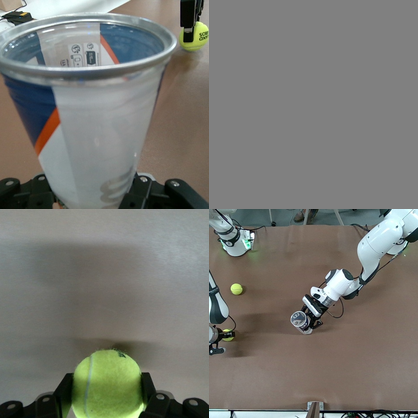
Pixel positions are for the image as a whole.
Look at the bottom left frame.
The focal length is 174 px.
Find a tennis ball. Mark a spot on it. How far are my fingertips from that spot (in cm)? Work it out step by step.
Where the fingertips would meet: at (107, 380), depth: about 16.4 cm
Tennis ball: at (106, 386), depth: about 12.4 cm
Ahead = object depth - fingertip depth = 12.4 - 16.4 = -4.0 cm
Right of the fingertips: about 0.2 cm
Down from the fingertips: about -1.0 cm
Distance = sqrt(ahead^2 + right^2 + down^2) = sqrt((-4.0)^2 + 0.2^2 + (-1.0)^2) = 4.1 cm
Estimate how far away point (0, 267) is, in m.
0.157
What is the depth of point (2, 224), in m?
0.146
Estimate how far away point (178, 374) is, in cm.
19.0
